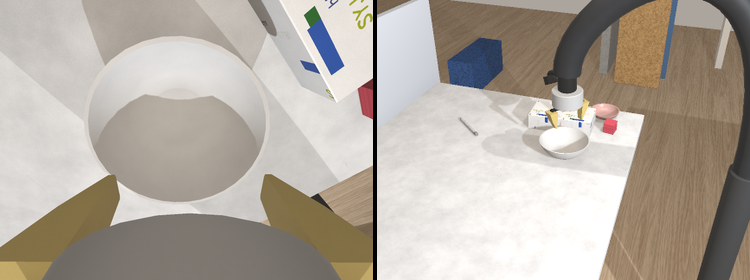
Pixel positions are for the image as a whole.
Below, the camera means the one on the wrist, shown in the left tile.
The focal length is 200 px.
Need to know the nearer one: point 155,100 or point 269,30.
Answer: Point 269,30 is closer.
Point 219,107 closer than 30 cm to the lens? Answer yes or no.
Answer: yes
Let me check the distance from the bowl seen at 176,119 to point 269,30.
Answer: Around 10.6 cm, point to point.
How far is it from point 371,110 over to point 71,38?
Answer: Somewhere around 26.8 cm.
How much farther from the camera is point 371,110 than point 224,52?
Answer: Approximately 5.5 cm.
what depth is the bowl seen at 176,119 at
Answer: I'd say 19.4 cm.
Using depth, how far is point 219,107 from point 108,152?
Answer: Somewhere around 10.7 cm.
